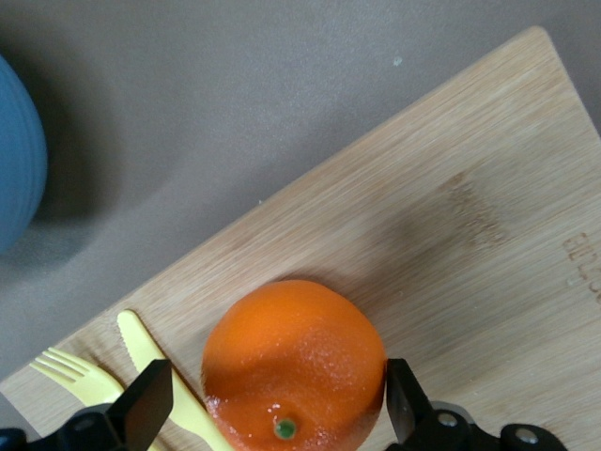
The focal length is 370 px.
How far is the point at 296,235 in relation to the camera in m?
0.171

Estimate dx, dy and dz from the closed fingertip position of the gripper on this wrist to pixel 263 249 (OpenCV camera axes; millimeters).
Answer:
(-9, -53, 10)

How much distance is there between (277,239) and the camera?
0.564 ft

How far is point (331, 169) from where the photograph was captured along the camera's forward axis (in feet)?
0.532

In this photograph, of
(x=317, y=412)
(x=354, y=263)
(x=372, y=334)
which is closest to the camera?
(x=317, y=412)

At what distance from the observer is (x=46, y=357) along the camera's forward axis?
193mm

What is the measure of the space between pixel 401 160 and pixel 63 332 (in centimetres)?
21.2

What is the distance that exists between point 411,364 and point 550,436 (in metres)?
0.087

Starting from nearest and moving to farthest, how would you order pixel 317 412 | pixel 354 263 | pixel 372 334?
pixel 317 412
pixel 372 334
pixel 354 263

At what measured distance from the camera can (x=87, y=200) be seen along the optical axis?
190 mm

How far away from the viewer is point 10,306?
0.212 meters

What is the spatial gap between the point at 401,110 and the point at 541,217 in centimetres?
7.7

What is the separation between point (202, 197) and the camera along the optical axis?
0.183m

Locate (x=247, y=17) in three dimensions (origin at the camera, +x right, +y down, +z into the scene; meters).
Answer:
(-0.025, -0.094, 0.161)

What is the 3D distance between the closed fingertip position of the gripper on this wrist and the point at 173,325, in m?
0.063

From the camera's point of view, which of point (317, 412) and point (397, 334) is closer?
point (317, 412)

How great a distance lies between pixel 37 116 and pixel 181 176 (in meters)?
0.065

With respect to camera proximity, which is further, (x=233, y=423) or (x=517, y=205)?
(x=517, y=205)

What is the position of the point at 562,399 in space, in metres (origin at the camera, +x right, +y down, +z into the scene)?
(0.127, 0.083, 0.177)

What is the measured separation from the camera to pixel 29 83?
0.585ft

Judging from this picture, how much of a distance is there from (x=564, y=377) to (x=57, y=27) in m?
0.294

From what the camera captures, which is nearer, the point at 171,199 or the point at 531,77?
the point at 531,77

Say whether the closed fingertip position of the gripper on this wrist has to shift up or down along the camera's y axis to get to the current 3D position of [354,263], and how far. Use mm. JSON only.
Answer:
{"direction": "up", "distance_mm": 46}

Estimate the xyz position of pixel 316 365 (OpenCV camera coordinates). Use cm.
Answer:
(0.5, 4.8, 12.8)

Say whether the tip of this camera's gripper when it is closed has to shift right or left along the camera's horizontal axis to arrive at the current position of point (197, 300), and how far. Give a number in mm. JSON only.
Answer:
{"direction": "left", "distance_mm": 43}

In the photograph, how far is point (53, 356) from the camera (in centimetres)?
19.3

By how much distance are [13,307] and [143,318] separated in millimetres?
90
